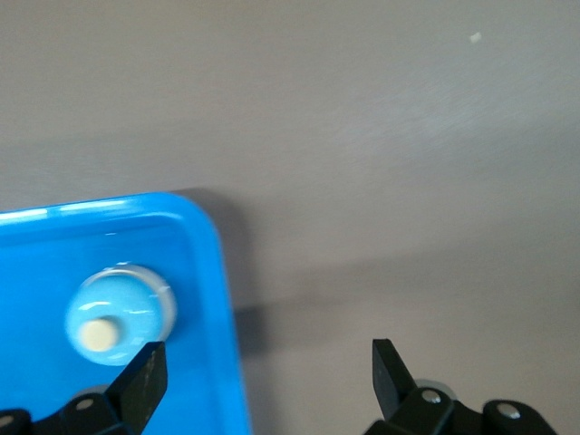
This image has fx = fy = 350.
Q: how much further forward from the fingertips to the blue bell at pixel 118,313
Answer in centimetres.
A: 4.9 centimetres
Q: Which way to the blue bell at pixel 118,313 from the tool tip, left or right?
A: Left
